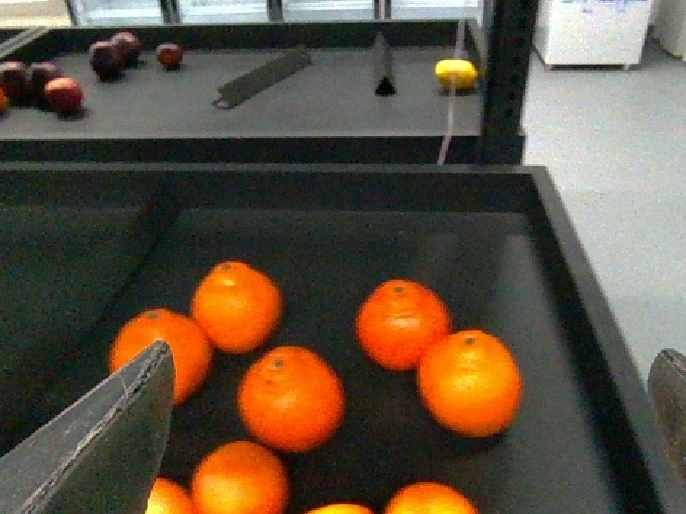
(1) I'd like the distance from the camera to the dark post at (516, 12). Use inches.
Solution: 27 inches
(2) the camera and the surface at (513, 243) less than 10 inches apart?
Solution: No
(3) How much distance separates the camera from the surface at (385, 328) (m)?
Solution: 0.57 metres
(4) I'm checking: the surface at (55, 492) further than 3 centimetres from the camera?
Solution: Yes
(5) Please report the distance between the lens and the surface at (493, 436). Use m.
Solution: 0.52 metres
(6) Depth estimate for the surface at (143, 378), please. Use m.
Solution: 0.09 metres
